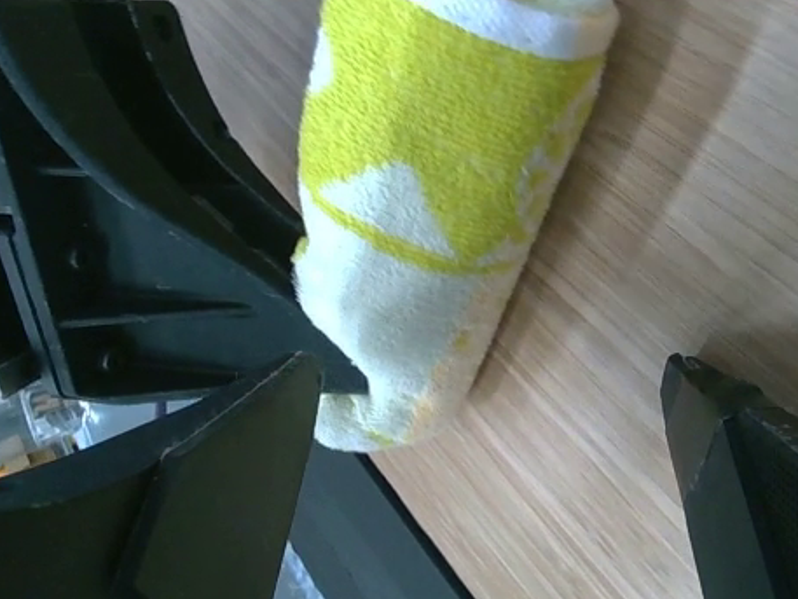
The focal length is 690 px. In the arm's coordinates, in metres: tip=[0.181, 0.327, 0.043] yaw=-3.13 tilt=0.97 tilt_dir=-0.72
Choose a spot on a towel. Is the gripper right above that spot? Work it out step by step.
Towel: pixel (468, 20)
Where the gripper would land: (585, 342)
Gap right in the image ≈ 0.006 m, ignoring height (the point only appears left of the landing spot because of the viewpoint)
Gap up in the image ≈ 0.072 m
Image right, in the arm's axes = (cos(yaw), sin(yaw)) = (cos(-3.13), sin(-3.13)) = (-1.000, -0.012)
Image up, in the arm's axes = (-sin(yaw), cos(yaw)) = (0.012, -1.000)
Move = gap right * image right + gap up * image up = 0.006 * (-1.000, -0.012) + 0.072 * (0.012, -1.000) = (-0.005, -0.072) m
New position = tip + move = (0.181, 0.327) + (-0.005, -0.072) = (0.176, 0.255) m
Length of the move = sqrt((-0.005)^2 + (-0.072)^2) = 0.072 m
Lined up (within 0.02 m)? 0.072 >= 0.02, so no
